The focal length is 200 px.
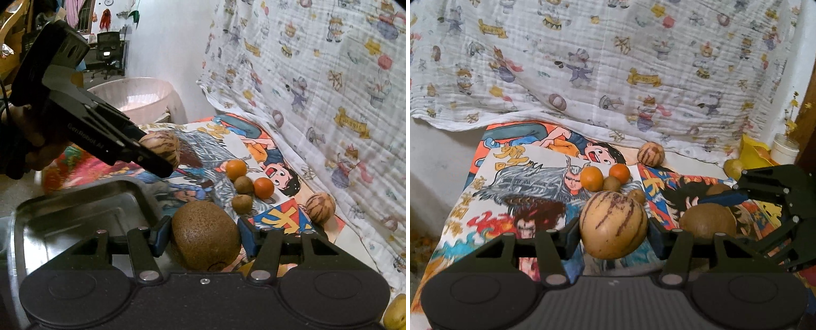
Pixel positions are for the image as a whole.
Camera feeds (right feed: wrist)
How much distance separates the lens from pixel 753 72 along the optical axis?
1.199ft

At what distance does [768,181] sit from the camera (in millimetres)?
174

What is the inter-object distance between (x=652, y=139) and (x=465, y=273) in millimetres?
419

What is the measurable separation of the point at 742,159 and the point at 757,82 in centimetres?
22.1

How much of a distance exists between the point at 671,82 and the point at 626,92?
0.095 metres

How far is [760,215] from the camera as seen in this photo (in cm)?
31.2

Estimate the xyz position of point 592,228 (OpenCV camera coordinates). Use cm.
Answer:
(-1.4, 4.3, 12.8)

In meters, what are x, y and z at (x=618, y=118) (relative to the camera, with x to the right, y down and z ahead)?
(0.011, -0.093, 0.390)

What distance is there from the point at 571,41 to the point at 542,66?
0.234 ft

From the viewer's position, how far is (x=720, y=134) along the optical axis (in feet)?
1.539

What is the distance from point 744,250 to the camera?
0.234 ft

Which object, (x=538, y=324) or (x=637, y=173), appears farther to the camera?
(x=637, y=173)

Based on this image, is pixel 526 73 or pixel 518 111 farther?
pixel 518 111

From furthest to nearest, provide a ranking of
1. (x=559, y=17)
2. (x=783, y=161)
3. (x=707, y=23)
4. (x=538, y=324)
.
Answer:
(x=783, y=161) → (x=707, y=23) → (x=559, y=17) → (x=538, y=324)

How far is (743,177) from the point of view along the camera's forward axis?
0.660 ft

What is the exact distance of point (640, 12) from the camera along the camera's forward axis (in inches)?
10.87

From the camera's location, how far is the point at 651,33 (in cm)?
30.2
